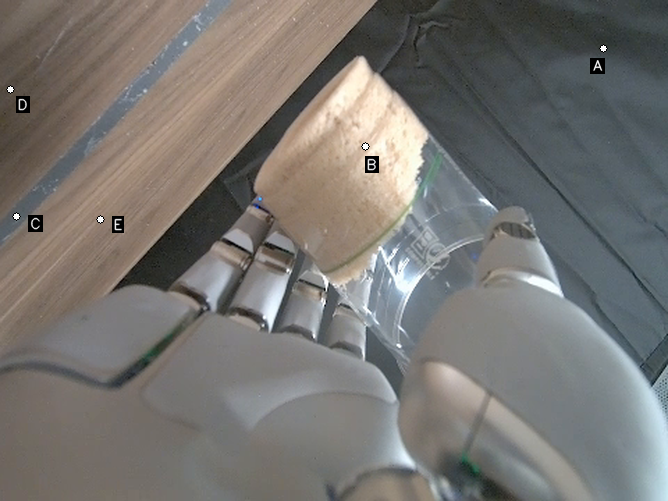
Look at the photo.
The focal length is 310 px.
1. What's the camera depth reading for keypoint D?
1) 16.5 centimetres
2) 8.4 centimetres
1
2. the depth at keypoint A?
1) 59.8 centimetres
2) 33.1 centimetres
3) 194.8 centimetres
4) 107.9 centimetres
1
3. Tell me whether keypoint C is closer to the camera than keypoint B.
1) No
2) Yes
1
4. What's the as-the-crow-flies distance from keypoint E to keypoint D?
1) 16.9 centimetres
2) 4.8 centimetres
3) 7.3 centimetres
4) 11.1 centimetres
1
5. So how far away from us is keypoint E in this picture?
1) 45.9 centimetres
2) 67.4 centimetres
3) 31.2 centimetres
3
